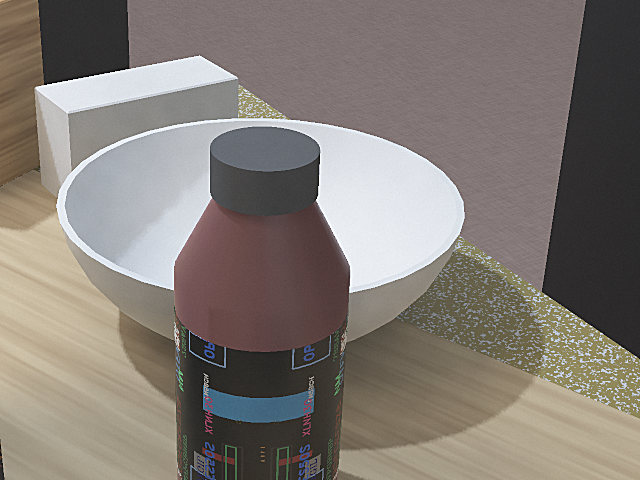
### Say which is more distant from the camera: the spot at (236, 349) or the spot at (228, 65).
the spot at (228, 65)

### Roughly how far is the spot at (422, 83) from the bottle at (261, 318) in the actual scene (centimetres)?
224.1 cm

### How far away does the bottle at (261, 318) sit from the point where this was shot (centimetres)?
32.0 cm

